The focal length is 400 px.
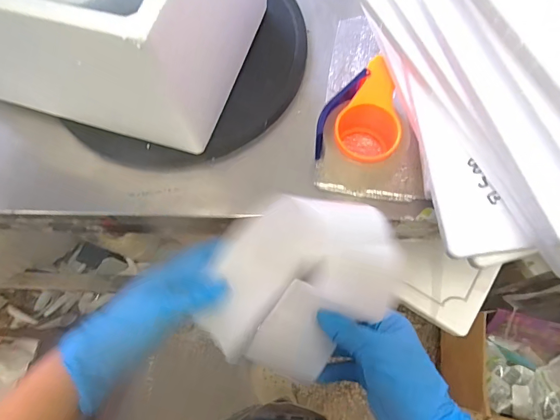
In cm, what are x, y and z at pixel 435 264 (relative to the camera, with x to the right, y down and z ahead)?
(23.2, 8.1, 59.3)

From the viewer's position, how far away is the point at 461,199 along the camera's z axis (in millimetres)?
395

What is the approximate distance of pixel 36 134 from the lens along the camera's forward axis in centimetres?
57.6

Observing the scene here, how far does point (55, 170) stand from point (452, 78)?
52.1cm

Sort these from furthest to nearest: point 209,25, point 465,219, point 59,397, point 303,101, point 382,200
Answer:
point 303,101 > point 382,200 > point 209,25 > point 465,219 > point 59,397

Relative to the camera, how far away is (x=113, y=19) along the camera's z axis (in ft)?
1.13

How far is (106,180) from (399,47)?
0.41 metres

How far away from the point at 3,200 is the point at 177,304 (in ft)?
1.27

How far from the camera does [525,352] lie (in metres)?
0.95

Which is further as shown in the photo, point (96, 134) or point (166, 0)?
point (96, 134)

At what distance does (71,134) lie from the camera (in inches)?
22.34

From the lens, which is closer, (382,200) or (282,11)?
(382,200)

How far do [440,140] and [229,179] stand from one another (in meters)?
0.27

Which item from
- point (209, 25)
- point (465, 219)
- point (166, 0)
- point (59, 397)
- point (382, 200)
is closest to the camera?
point (59, 397)

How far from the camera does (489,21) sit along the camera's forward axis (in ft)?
0.98

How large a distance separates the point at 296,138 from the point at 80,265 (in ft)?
3.41

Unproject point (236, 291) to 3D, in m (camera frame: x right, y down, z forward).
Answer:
(-0.035, 0.065, 0.317)

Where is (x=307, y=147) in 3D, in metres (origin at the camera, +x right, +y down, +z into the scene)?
(0.038, -0.086, 0.546)

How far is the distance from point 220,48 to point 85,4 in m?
0.17

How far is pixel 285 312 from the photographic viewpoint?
34.2 centimetres

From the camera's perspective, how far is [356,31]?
608 mm

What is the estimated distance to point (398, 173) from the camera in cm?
52.5

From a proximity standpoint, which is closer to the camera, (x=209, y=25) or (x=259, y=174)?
(x=209, y=25)
